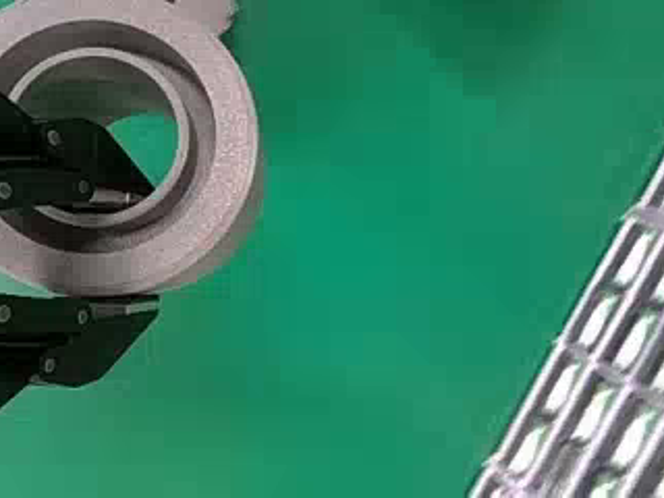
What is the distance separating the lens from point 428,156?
0.387 meters

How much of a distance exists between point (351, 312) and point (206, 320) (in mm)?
127

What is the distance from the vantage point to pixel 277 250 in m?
0.363

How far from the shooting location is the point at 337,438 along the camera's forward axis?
0.443m

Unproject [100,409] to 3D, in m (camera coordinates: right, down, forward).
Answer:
(-0.180, 0.126, 0.350)

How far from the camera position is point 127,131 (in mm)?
308

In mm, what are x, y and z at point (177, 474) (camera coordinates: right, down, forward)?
(-135, 197, 390)

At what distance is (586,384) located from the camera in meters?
0.468

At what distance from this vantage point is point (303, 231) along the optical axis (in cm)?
36.7

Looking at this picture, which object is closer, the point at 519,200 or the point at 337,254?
the point at 337,254

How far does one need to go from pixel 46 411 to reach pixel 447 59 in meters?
0.417

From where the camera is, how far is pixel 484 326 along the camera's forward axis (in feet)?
1.539

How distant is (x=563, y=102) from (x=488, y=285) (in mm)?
190

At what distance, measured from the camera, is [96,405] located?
1.139 ft

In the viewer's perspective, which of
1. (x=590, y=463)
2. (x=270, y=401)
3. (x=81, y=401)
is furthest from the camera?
(x=590, y=463)

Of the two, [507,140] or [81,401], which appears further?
[507,140]

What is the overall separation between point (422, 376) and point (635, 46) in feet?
1.286

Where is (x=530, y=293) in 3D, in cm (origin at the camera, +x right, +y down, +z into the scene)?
(21.5, 4.8, 47.9)

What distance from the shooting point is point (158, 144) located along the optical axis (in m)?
0.315

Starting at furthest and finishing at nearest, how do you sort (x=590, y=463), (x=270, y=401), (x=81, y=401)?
(x=590, y=463), (x=270, y=401), (x=81, y=401)

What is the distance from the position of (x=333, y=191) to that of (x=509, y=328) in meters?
0.263

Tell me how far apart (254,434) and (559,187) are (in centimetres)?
38.3

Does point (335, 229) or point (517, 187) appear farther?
point (517, 187)
